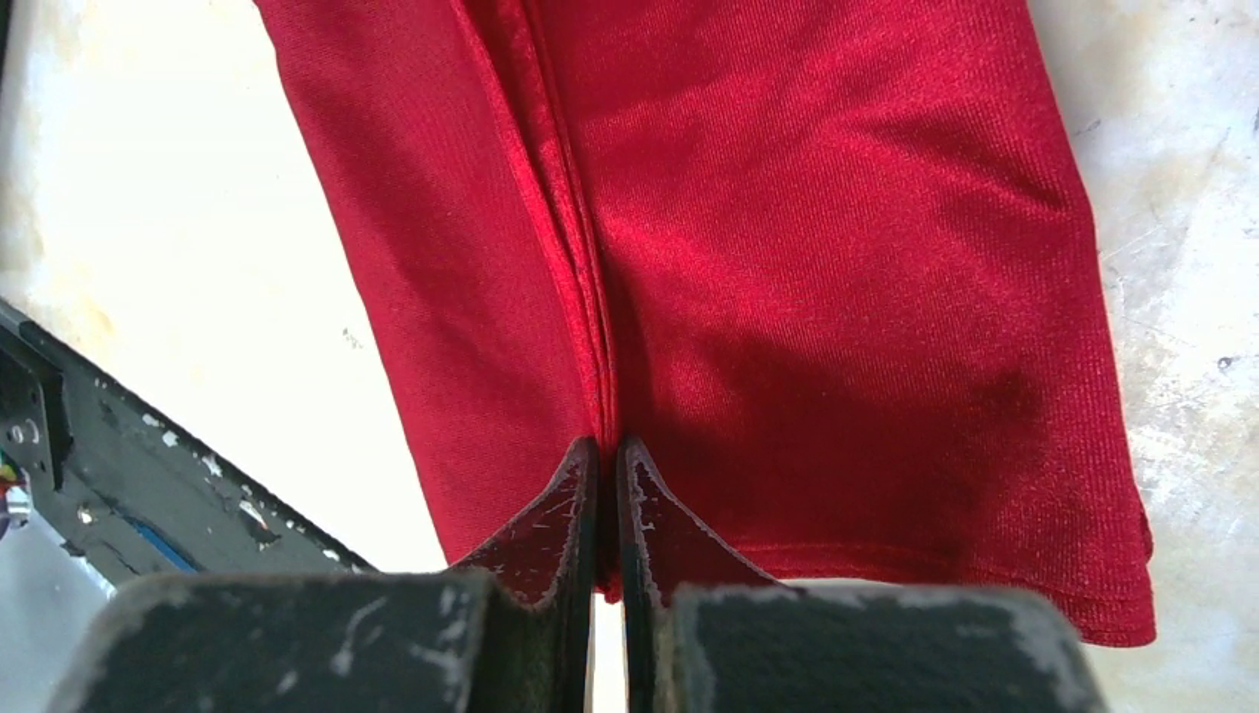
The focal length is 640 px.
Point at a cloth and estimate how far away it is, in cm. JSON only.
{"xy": [714, 216], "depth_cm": 12.6}
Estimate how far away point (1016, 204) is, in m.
0.100
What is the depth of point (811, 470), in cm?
12.7
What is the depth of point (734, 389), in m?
0.132
